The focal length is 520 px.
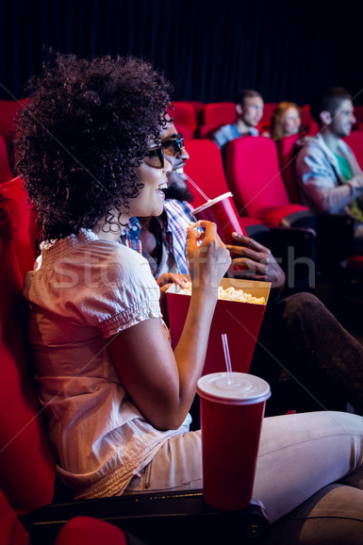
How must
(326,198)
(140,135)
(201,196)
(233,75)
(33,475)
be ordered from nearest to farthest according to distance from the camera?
1. (33,475)
2. (140,135)
3. (201,196)
4. (326,198)
5. (233,75)

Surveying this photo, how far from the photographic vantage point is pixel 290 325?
1479 millimetres

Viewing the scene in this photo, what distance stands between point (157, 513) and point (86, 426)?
0.67 ft

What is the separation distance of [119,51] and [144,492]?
6152mm

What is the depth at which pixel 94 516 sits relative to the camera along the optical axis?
0.78 meters

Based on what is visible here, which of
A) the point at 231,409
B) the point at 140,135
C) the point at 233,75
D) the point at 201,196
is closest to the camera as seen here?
the point at 231,409

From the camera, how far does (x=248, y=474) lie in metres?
0.72

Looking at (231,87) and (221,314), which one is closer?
(221,314)

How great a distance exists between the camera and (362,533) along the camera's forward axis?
0.83 meters

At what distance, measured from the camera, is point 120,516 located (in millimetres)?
774

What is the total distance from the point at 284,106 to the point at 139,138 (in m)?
4.06

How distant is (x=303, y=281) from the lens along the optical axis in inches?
104

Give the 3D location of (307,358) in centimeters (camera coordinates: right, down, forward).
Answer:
(35, 24, 145)

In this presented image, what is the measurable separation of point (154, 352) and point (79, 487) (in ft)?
0.89

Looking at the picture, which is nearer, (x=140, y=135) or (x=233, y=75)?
(x=140, y=135)

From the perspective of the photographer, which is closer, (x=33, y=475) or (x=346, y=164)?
(x=33, y=475)

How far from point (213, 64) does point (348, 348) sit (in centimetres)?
633

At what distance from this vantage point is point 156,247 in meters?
1.63

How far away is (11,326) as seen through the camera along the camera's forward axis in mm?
951

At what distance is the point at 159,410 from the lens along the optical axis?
0.91 metres

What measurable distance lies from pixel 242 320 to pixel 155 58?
6076mm

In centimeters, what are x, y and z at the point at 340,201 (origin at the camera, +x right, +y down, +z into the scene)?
(89, -40, 292)

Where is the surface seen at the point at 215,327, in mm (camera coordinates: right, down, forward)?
(77, 125, 1179)
